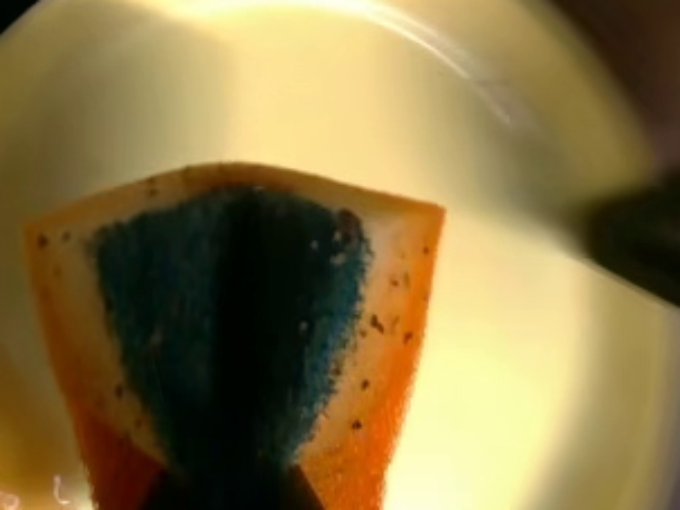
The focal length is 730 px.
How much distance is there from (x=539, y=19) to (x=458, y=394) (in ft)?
0.344

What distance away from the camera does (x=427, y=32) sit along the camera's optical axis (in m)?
0.193

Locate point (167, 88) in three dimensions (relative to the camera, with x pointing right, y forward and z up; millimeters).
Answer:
(-42, 170, 40)

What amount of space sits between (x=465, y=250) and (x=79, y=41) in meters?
0.118

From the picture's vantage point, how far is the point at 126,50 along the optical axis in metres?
0.165

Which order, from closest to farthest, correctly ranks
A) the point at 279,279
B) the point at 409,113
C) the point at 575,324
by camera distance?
the point at 279,279
the point at 409,113
the point at 575,324

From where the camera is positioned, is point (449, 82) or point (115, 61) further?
point (449, 82)

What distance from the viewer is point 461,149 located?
0.205m

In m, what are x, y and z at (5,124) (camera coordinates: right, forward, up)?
(-0.074, 0.152, 0.029)

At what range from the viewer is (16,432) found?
0.502 ft

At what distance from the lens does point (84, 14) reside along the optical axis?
15.6cm

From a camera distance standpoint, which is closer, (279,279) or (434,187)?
(279,279)

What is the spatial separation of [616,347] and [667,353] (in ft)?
0.049

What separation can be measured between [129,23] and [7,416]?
9.3 cm

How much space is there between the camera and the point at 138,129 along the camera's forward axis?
16.9 cm

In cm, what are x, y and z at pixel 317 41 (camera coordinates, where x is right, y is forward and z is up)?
(-0.6, 18.3, 5.4)

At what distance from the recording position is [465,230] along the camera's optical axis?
0.211 m

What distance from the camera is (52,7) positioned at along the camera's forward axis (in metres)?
0.152

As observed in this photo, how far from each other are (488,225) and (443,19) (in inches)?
2.30

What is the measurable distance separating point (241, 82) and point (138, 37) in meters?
0.027

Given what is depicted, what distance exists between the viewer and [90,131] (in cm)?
16.3

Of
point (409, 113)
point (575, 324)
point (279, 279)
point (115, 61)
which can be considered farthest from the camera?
point (575, 324)
